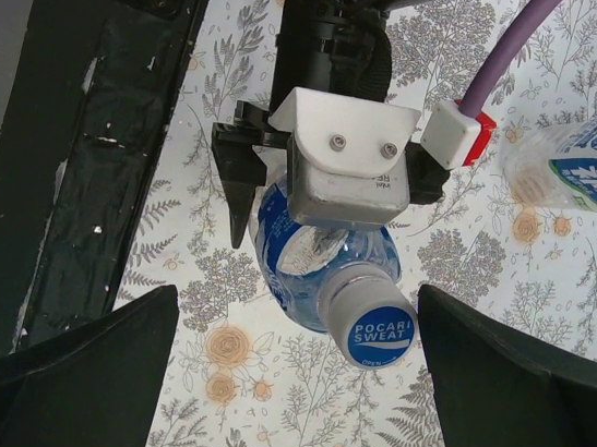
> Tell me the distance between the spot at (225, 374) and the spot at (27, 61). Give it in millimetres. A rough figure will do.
roughly 316 millimeters
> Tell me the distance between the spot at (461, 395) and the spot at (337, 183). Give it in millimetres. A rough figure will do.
roughly 79 millimeters
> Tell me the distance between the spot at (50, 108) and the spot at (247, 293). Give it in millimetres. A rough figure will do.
roughly 228 millimeters
